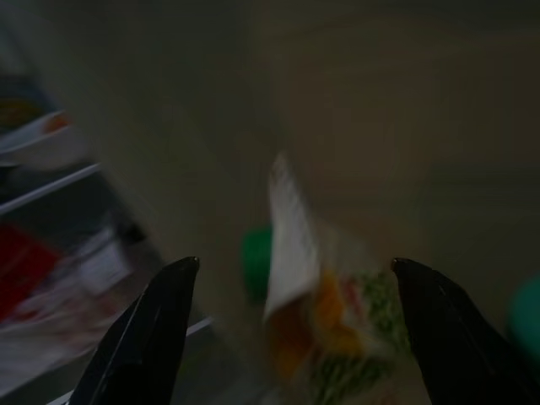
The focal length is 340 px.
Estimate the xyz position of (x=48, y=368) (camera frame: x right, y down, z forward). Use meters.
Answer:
(-0.242, 0.185, 0.368)

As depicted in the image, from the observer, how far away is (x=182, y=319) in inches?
3.68

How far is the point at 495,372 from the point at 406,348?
4.0cm

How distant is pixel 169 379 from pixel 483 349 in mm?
72

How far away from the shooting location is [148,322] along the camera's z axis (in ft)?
0.253

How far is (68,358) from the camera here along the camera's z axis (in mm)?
374

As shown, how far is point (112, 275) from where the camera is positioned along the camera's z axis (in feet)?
1.278

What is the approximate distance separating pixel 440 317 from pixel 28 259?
0.437 meters

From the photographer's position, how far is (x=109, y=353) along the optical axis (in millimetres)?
70

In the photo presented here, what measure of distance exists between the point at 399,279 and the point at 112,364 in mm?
78

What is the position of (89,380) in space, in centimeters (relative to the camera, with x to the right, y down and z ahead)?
(-3.6, 3.6, 6.7)

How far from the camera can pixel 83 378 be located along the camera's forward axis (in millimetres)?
68

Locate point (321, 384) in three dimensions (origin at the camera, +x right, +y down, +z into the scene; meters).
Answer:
(0.015, 0.056, 0.102)

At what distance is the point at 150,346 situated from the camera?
0.240 ft

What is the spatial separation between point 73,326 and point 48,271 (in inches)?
2.80

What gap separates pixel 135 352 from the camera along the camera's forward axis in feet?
0.229

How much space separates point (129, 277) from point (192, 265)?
32.9cm

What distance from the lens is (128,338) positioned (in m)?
0.073
